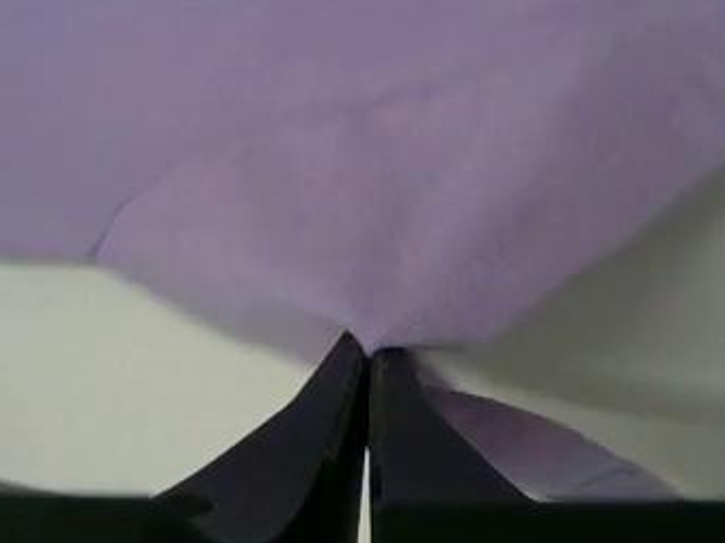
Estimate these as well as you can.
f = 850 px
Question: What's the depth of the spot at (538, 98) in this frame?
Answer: about 19.7 cm

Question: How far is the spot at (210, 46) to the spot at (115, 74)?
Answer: about 4.0 cm

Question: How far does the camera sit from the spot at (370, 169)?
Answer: about 22.9 cm

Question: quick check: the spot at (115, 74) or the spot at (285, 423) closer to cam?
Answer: the spot at (285, 423)

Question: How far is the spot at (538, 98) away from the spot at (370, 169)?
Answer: about 5.2 cm

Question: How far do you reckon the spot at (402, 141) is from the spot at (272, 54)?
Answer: about 4.8 cm

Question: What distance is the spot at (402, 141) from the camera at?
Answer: about 22.2 cm

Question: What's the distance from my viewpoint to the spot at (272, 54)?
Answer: about 23.9 cm

